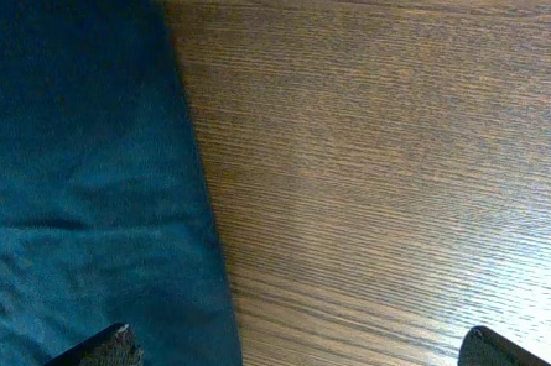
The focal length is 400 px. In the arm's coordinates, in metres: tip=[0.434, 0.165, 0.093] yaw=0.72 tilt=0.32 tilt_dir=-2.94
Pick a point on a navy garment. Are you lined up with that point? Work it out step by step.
Navy garment: at (52, 165)
Where the gripper would land: (358, 217)
Offset right in the image ≈ -0.145 m
Offset up in the image ≈ 0.021 m
Image right, in the arm's axes = (cos(yaw), sin(yaw)) = (cos(0.72), sin(0.72)) = (0.752, 0.659)
Image up, in the arm's axes = (-sin(yaw), cos(yaw)) = (-0.659, 0.752)
Move = offset right × image right + offset up × image up = -0.145 × (0.752, 0.659) + 0.021 × (-0.659, 0.752) = (-0.123, -0.080) m
New position = tip + move = (0.434, 0.165) + (-0.123, -0.080) = (0.311, 0.085) m
Length of the move = √((-0.123)² + (-0.080)²) = 0.147 m
Lined up (within 0.02 m)? 0.147 ≥ 0.02, so no
